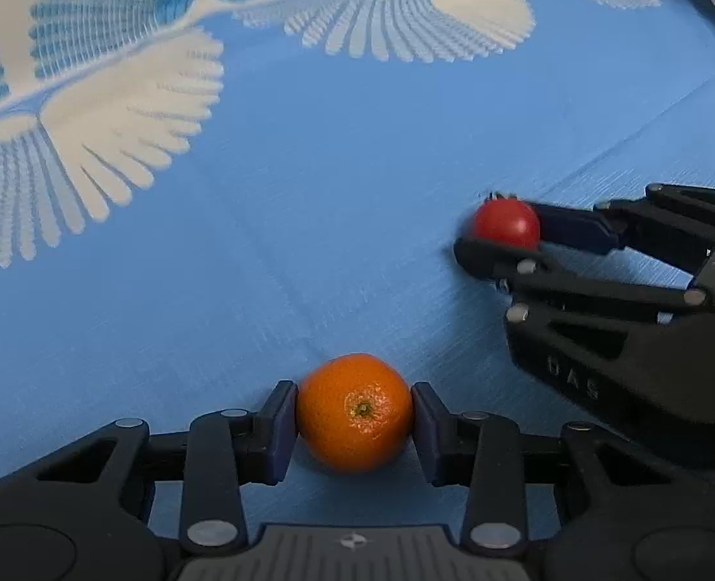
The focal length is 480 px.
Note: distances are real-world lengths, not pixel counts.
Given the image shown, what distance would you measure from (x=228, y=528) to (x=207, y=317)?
13.1 centimetres

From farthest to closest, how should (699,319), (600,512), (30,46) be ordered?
(30,46)
(699,319)
(600,512)

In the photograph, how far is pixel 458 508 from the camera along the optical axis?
0.152 metres

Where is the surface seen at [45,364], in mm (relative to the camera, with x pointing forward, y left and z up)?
(168, 129, -32)

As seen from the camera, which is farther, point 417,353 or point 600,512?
point 417,353

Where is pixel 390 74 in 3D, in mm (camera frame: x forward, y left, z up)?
(281, -21, 135)

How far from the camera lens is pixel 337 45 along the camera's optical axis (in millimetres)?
295

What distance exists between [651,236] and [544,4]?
32.3 centimetres

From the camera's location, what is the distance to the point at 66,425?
15.6 cm

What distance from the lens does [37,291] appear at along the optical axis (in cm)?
18.5

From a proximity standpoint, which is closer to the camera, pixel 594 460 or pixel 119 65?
pixel 594 460

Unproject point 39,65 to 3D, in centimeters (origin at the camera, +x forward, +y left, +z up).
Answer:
(25.8, 22.5, 15.7)

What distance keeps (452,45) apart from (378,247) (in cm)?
19.3

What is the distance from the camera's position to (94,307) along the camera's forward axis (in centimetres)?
18.4

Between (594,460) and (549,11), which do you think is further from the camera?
(549,11)

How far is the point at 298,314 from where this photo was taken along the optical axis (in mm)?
189

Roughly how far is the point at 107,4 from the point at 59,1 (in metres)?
0.036

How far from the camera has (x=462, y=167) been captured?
0.239 m

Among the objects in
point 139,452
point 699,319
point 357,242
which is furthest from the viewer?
point 357,242

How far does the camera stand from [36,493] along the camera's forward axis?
0.196 ft

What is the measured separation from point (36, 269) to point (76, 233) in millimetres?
27

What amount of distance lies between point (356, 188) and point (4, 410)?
18.9cm

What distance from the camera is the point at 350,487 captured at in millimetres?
154
